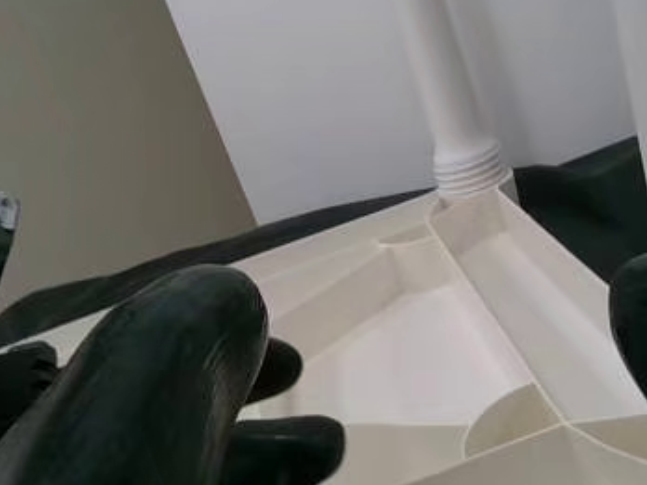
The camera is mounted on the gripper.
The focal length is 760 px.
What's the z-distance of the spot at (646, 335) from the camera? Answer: 3.5 in.
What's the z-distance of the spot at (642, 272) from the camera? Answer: 3.6 in.
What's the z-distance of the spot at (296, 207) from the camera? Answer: 28.3 in.
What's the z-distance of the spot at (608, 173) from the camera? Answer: 19.7 in.
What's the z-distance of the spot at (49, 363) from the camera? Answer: 9.1 in.
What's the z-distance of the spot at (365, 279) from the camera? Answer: 17.3 in.
